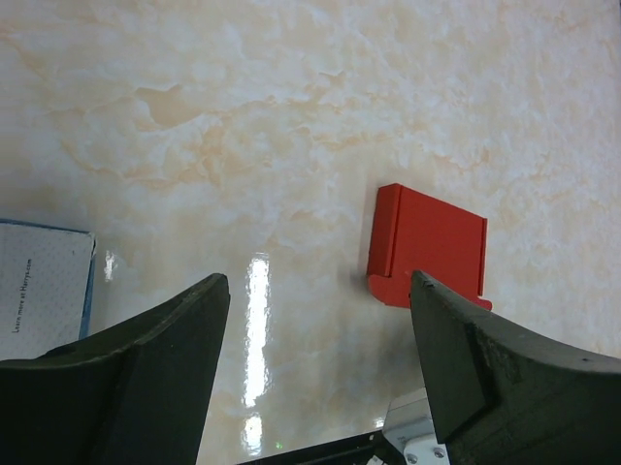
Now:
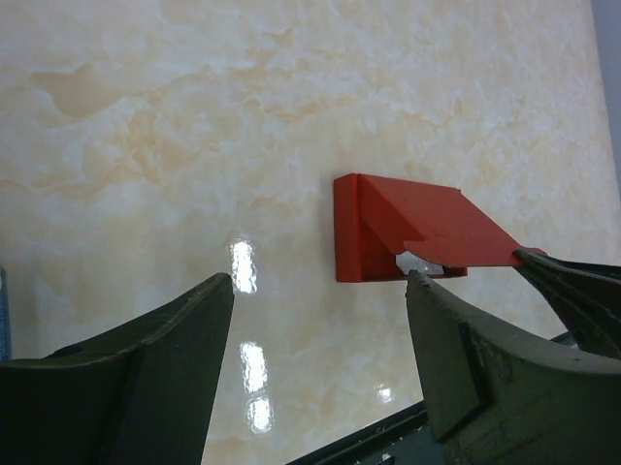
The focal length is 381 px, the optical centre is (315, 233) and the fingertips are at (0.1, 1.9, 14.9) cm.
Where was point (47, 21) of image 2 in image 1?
[155, 49]
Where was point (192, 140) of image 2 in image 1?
[251, 156]
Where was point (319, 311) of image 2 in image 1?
[337, 318]
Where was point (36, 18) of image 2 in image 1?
[147, 47]
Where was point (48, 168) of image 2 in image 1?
[136, 163]
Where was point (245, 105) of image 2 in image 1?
[298, 131]
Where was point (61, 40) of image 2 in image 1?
[162, 64]
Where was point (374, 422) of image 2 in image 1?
[371, 431]
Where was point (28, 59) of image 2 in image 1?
[136, 77]
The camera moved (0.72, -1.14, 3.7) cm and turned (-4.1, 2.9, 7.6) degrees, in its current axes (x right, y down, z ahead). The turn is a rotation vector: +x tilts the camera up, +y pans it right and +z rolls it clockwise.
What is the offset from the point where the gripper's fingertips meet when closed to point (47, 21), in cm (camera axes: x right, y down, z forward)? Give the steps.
In image 1: (155, 49)
Lens distortion: small
Without the rotation = (155, 49) rotated by (4.1, -2.9, -7.6) degrees = (99, 35)
Parallax in x = 99 − 47 = 52 px
Pixels from centre = 99 − 315 = -216 px
Depth = (focal length × move right − pixels from centre × move ahead) ÷ parallax = (381 × 0.72 − (-216) × 3.7) ÷ 52 = (274.32 − (-799.2)) ÷ 52 = 1073.52 ÷ 52 = 20.6 cm
Right of the camera ≈ -14.7 cm
Down from the camera ≈ -11.6 cm
From the fingertips = (right, down, depth) − fingertips = (-14.7, -11.6, 20.6) − (0.1, 1.9, 14.9) = (-14.8, -13.5, 5.7) cm
Between the fingers? no
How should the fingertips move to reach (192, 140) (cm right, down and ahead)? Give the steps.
In image 1: (251, 156)
Lens distortion: small
Without the rotation = (251, 156) rotated by (4.1, -2.9, -7.6) degrees = (218, 137)
Parallax in x = 218 − 192 = 26 px
Pixels from centre = 218 − 315 = -97 px
Depth = (focal length × move right − pixels from centre × move ahead) ÷ parallax = (381 × 0.72 − (-97) × 3.7) ÷ 26 = (274.32 − (-358.9)) ÷ 26 = 633.22 ÷ 26 = 24.4 cm
Right of the camera = (x − centre x) × depth ÷ focal length = (192 − 315) × 24.4 ÷ 381 = -7.9 cm
Down from the camera = (y − centre y) × depth ÷ focal length = (140 − 233) × 24.4 ÷ 381 = -6.0 cm
From the fingertips = (right, down, depth) − fingertips = (-7.9, -6.0, 24.4) − (0.1, 1.9, 14.9) = (-8.0, -7.9, 9.5) cm
Between the fingers? no
